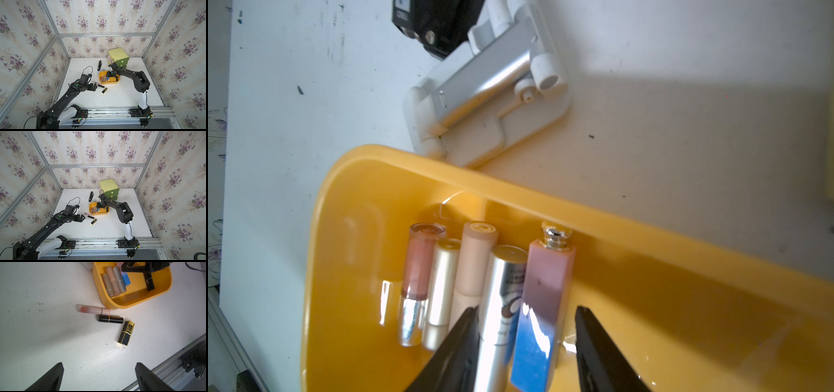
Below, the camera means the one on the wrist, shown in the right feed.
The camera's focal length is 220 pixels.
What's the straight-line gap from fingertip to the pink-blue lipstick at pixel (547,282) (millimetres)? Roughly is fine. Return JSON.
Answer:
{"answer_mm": 18}
